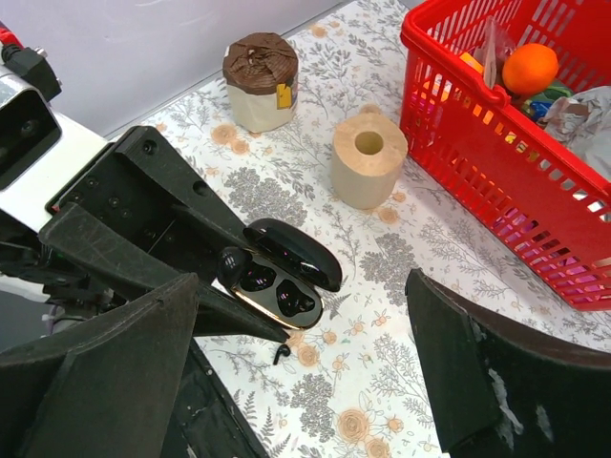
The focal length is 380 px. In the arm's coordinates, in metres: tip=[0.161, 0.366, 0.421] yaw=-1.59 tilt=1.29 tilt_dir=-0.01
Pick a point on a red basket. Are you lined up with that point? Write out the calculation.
Red basket: pixel (539, 199)
Where the gripper would land, going straight down: (305, 302)
Error right in the picture ≈ 0.273 m
Error up in the picture ≈ 0.174 m
Picture right, in the arm's axes = (cos(yaw), sin(yaw)) = (cos(-1.59), sin(-1.59)) = (-0.019, -1.000)
Picture up, in the arm's axes = (-sin(yaw), cos(yaw)) = (1.000, -0.019)
Move = error right · picture right + error up · picture up = 0.273 · (-0.019, -1.000) + 0.174 · (1.000, -0.019) = (0.169, -0.276) m
Goal = tip + move = (0.161, 0.366) + (0.169, -0.276) = (0.330, 0.090) m
Distance to move = √(0.169² + (-0.276)²) = 0.324 m
Lined up (within 0.02 m)? 0.324 ≥ 0.02, so no
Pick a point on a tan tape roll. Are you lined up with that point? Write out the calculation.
Tan tape roll: pixel (369, 145)
Where the gripper would land, going straight down: (305, 302)
Error right in the picture ≈ 0.083 m
Error up in the picture ≈ 0.293 m
Picture right, in the arm's axes = (cos(yaw), sin(yaw)) = (cos(-1.59), sin(-1.59)) = (-0.019, -1.000)
Picture up, in the arm's axes = (-sin(yaw), cos(yaw)) = (1.000, -0.019)
Move = error right · picture right + error up · picture up = 0.083 · (-0.019, -1.000) + 0.293 · (1.000, -0.019) = (0.291, -0.089) m
Goal = tip + move = (0.161, 0.366) + (0.291, -0.089) = (0.452, 0.277) m
Distance to move = √(0.291² + (-0.089)²) = 0.304 m
Lined up (within 0.02 m)? 0.304 ≥ 0.02, so no
